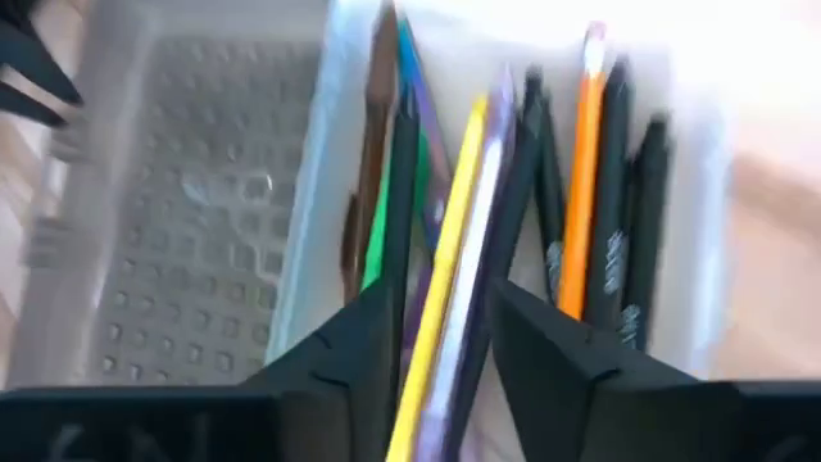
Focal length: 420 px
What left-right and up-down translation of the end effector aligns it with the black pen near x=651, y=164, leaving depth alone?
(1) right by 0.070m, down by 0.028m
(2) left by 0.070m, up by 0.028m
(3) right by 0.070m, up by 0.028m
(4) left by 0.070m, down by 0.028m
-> (3) right by 0.070m, up by 0.028m
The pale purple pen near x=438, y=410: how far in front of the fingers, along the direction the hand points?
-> 0.009m
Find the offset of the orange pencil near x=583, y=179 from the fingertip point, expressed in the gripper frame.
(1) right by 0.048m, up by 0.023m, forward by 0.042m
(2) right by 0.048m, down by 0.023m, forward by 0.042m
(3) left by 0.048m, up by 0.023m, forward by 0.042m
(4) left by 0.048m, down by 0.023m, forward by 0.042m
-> (1) right by 0.048m, up by 0.023m, forward by 0.042m
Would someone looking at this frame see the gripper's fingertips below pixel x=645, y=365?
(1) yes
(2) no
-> (2) no
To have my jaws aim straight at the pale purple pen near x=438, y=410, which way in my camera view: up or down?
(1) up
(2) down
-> (2) down
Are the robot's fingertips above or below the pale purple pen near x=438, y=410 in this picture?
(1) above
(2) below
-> (1) above
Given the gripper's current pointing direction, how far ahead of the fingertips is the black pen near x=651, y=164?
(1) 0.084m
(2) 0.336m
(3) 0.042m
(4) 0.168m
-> (3) 0.042m
